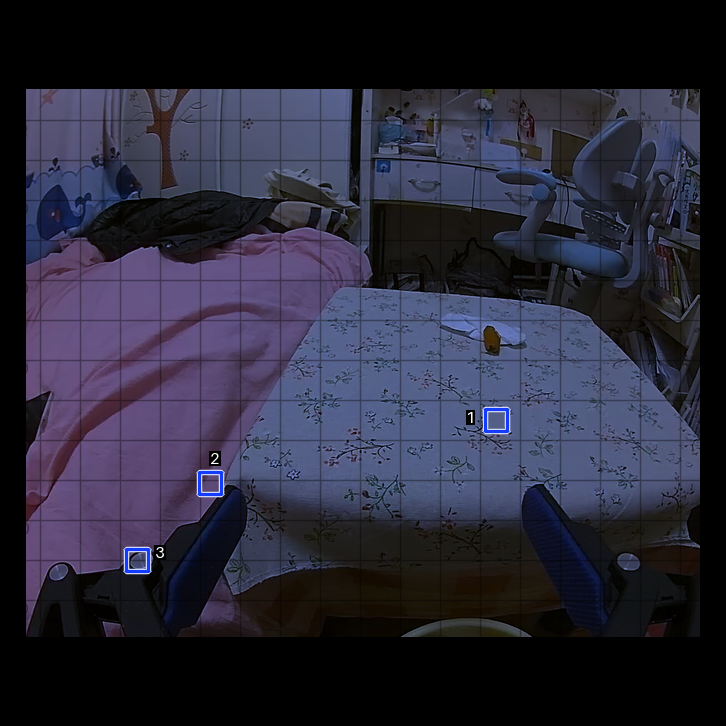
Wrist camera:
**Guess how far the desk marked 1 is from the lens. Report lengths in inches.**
11.9 inches.

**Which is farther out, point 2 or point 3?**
Point 2.

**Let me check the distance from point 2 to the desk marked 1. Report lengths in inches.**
10.1 inches.

